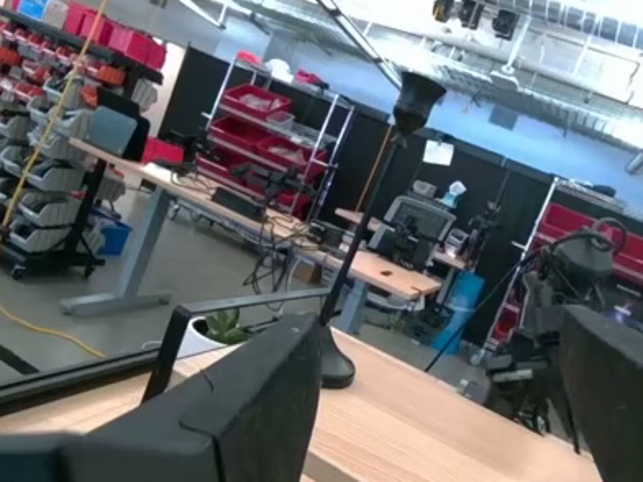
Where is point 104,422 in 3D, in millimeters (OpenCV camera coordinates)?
(-185, 157, 490)

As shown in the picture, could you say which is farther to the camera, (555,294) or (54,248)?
(54,248)

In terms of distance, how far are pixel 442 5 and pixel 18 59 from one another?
294.4 centimetres

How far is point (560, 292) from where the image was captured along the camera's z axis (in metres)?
0.60

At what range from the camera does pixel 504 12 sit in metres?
4.03

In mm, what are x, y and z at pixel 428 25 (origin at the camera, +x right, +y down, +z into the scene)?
(911, -1816, 4381)

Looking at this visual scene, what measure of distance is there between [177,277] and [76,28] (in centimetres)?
160.3

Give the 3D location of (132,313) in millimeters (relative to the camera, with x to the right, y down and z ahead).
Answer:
(-983, 387, 2973)

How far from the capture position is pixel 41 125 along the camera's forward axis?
2836 mm

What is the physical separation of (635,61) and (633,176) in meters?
0.92

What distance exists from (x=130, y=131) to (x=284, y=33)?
2.89m

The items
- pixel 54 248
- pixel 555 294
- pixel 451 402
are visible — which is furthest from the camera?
pixel 54 248

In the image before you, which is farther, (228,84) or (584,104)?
(228,84)

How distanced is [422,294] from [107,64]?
189.0 cm

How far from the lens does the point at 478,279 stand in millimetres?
4019

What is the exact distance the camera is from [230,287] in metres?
3.94

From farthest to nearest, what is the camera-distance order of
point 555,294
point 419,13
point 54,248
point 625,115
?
point 419,13 > point 625,115 > point 54,248 > point 555,294

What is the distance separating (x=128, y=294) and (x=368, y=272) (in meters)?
1.45

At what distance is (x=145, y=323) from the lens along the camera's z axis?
291.1 cm

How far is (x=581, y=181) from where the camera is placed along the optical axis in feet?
13.54

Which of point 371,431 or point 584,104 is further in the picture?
point 584,104

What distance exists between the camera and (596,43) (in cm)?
370.4

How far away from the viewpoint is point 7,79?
3.03 m
